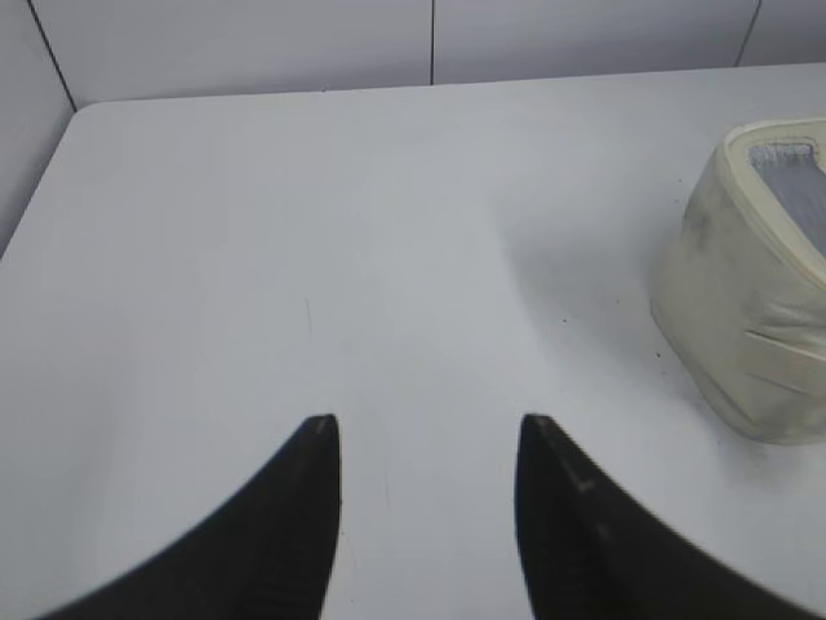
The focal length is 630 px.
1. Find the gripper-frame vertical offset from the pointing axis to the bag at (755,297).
50mm down.
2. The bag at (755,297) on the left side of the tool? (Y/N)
N.
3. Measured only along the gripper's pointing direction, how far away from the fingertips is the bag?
215mm.
